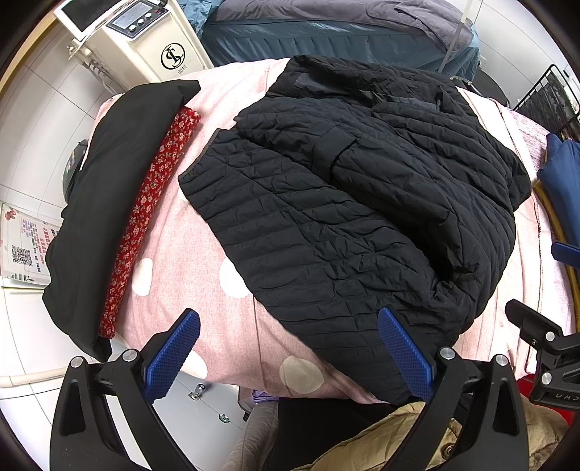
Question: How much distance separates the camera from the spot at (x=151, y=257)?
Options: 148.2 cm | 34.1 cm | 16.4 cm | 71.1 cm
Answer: 34.1 cm

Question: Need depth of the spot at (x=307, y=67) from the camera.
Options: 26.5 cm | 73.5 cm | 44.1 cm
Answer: 26.5 cm

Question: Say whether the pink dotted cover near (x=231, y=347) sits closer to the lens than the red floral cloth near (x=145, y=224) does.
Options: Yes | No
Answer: Yes

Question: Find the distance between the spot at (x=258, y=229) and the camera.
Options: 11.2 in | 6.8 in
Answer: 11.2 in

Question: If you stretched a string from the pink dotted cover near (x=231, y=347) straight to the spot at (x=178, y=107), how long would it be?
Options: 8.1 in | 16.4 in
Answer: 16.4 in

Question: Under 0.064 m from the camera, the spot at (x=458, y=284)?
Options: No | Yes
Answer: No

